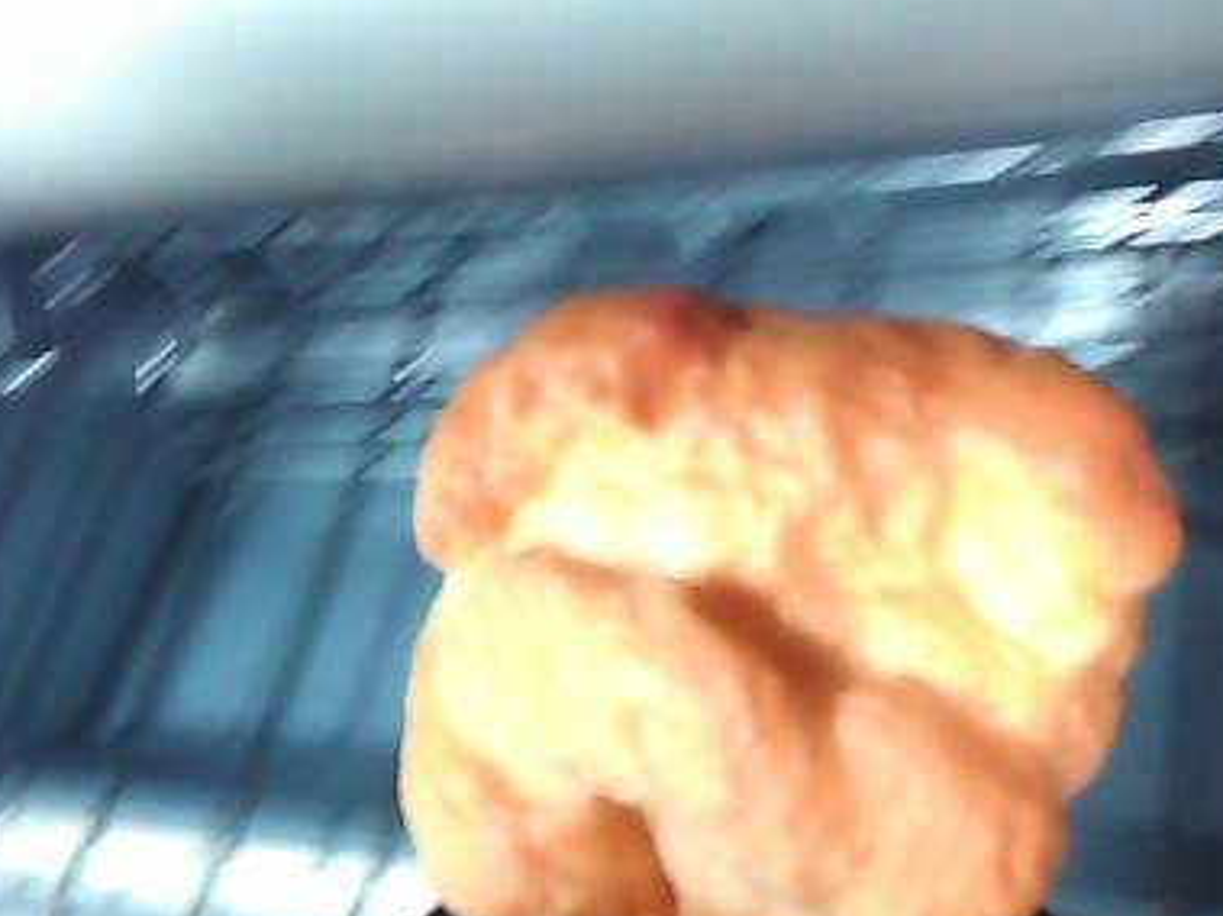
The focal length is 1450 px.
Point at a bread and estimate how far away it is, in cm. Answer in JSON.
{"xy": [776, 653], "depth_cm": 8.8}
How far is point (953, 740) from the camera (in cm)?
8.6
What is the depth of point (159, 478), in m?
0.289
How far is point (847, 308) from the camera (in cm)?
25.8
